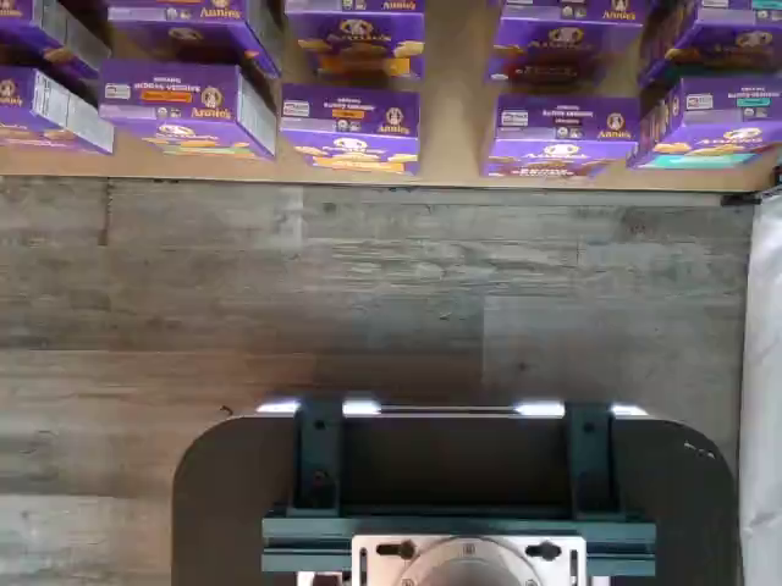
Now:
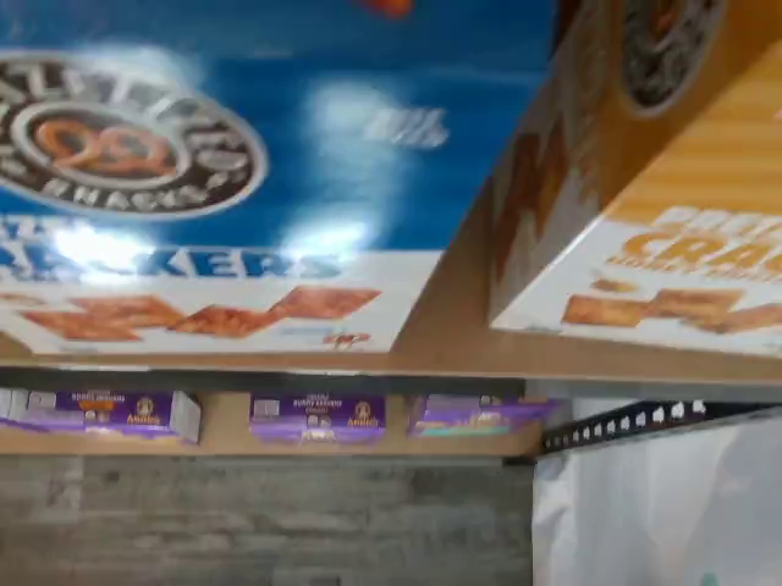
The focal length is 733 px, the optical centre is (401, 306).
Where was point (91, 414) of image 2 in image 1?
[343, 123]
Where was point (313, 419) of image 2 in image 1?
[562, 131]
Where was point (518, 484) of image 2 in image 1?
[736, 223]
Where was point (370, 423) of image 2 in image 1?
[623, 135]
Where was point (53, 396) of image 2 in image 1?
[306, 104]
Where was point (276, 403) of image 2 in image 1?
[525, 113]
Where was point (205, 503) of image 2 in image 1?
[418, 235]
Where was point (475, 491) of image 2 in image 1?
[690, 229]
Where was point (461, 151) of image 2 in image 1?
out of view
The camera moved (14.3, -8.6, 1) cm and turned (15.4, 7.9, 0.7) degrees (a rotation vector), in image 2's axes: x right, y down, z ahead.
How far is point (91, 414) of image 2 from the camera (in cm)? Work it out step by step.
Same point in image 1: (343, 123)
Lens distortion: small
Without the rotation = (343, 123) rotated by (-15.4, -7.9, -0.7) degrees = (241, 324)
Parallax in x = 241 − 91 = 150 px
Pixels from centre = 241 − 401 = -160 px
Depth = (focal length × move right − pixels from centre × move ahead) / parallax = (733 × 14.3 − (-160) × 1) / 150 = (10481.9 − (-160)) / 150 = 10641.9 / 150 = 70.9 cm
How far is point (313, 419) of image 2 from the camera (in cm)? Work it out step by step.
Same point in image 1: (562, 131)
Lens distortion: small
Without the rotation = (562, 131) rotated by (-15.4, -7.9, -0.7) degrees = (454, 332)
Parallax in x = 454 − 313 = 141 px
Pixels from centre = 454 − 401 = 53 px
Depth = (focal length × move right − pixels from centre × move ahead) / parallax = (733 × 14.3 − 53 × 1) / 141 = (10481.9 − 53) / 141 = 10428.9 / 141 = 74.0 cm
